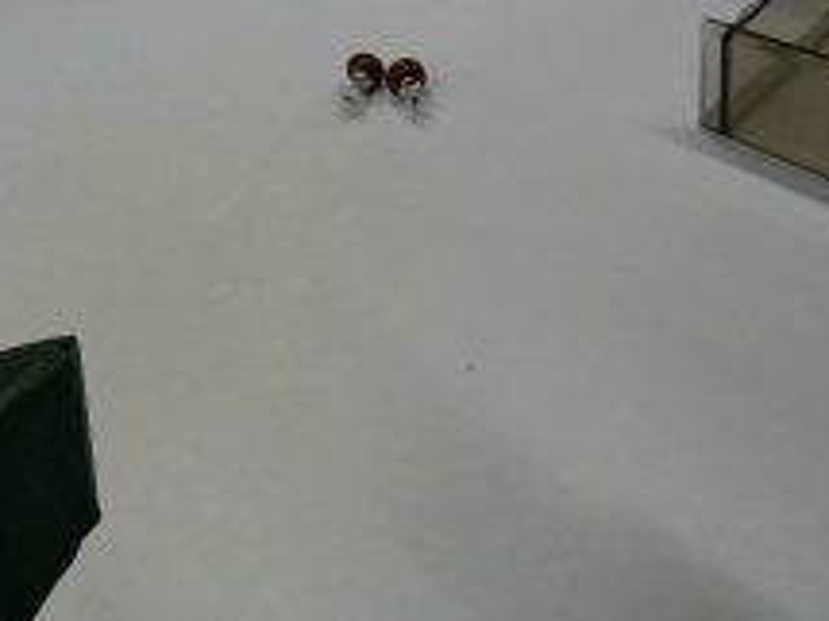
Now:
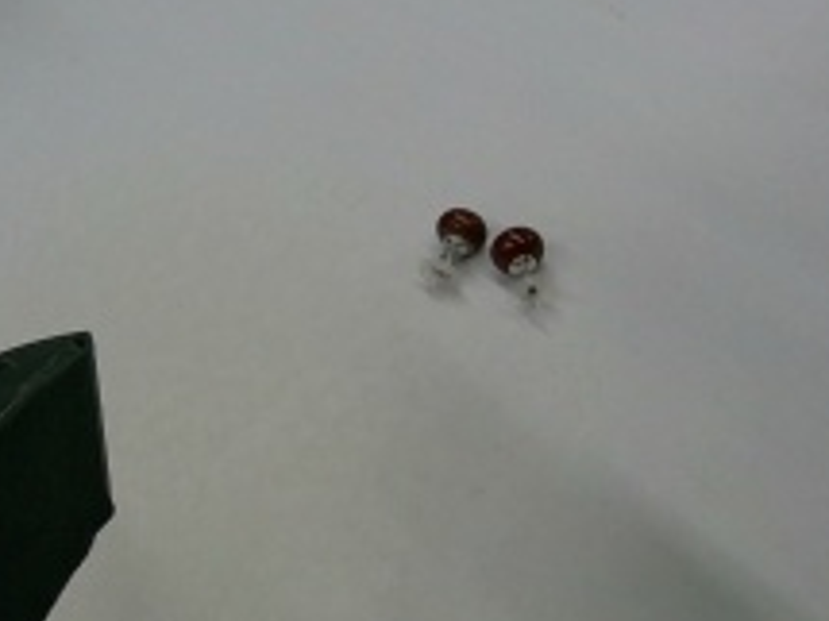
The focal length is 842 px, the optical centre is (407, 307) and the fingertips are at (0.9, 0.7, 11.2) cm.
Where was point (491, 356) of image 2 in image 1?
[390, 158]
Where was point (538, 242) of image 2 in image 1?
[420, 69]
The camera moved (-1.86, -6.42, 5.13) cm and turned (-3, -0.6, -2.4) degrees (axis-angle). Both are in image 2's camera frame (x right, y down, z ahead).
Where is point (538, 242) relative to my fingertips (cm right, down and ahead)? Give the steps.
Match in image 1: (420, 69)
Lens distortion: small
Without the rotation = (420, 69) rotated by (3, 0.6, 2.4) degrees = (440, 22)
Parallax in y = 22 − 242 = -220 px
Pixels from centre = 22 − 307 = -285 px
Depth = (focal length × move down − pixels from centre × move ahead) ÷ parallax = (842 × (-6.42) − (-285) × 5.13) ÷ (-220) = (-5405.64 − (-1462.05)) ÷ (-220) = -3943.59 ÷ (-220) = 17.9 cm
Right of the camera = (x − centre x) × depth ÷ focal length = (538 − 407) × 17.9 ÷ 842 = 2.8 cm
Down from the camera = (y − centre y) × depth ÷ focal length = (242 − 307) × 17.9 ÷ 842 = -1.4 cm
Offset = (right, down, depth) − fingertips = (2.8, -1.4, 17.9) − (0.9, 0.7, 11.2) = (1.9, -2.1, 6.7) cm
Between the fingers? no
